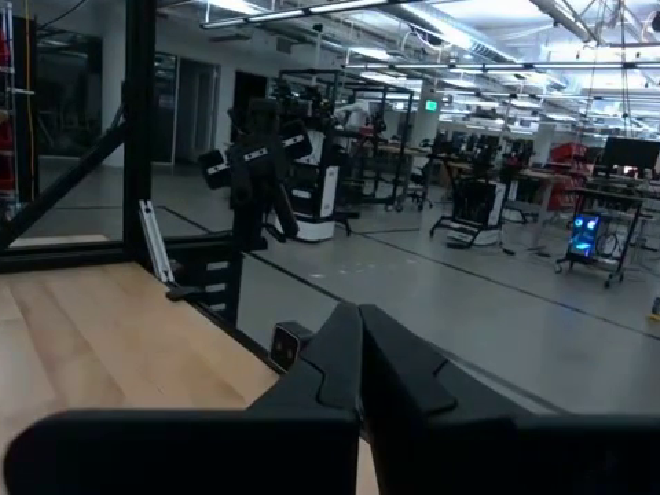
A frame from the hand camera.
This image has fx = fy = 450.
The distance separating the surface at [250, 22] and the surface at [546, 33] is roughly 3.5 m.
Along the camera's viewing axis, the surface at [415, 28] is 5.4 m out.
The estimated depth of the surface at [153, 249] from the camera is 0.7 m.
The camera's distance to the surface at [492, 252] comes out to 4.8 m.
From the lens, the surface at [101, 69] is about 5.3 m away.
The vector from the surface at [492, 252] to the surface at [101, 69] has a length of 5.0 m.
